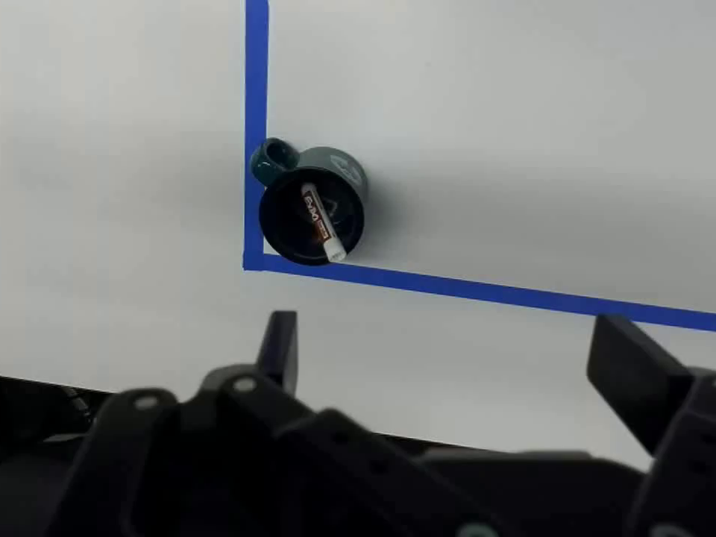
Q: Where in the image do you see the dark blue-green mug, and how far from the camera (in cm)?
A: (280, 231), 55.3 cm
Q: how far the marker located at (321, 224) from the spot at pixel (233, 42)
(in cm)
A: approx. 20.4 cm
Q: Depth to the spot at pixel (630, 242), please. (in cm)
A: approx. 60.4 cm
